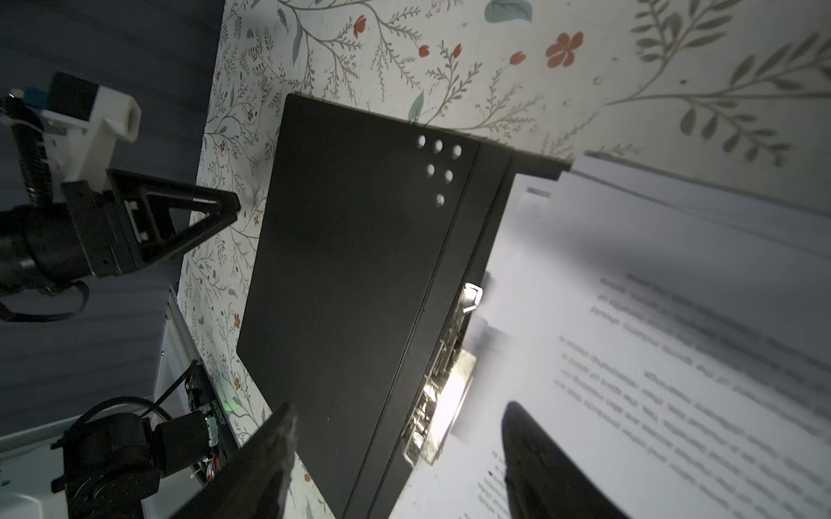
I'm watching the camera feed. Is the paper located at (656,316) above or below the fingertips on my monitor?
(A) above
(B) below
(A) above
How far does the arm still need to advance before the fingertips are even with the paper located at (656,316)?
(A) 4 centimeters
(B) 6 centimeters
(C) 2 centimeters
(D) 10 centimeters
(A) 4 centimeters
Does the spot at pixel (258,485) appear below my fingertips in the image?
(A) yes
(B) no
(A) yes
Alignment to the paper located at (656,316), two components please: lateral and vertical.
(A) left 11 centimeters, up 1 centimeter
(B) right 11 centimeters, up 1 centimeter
(B) right 11 centimeters, up 1 centimeter
